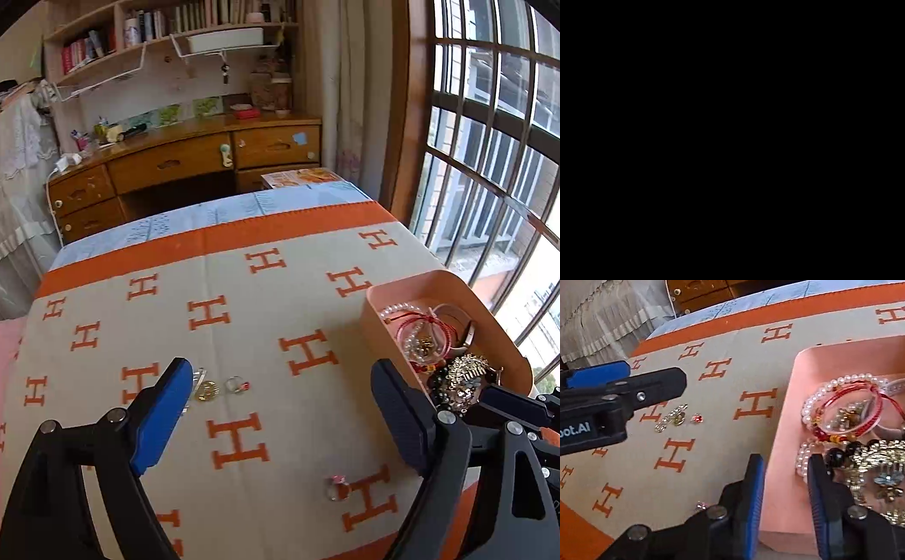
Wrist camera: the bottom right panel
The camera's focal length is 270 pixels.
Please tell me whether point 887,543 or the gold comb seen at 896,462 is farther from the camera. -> the gold comb seen at 896,462
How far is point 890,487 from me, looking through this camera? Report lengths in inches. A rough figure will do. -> ~6 in
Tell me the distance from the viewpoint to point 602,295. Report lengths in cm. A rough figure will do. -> ~142 cm
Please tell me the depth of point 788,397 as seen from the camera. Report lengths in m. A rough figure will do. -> ~0.21 m
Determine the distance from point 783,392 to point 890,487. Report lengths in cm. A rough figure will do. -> ~16 cm
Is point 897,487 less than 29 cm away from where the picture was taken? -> yes
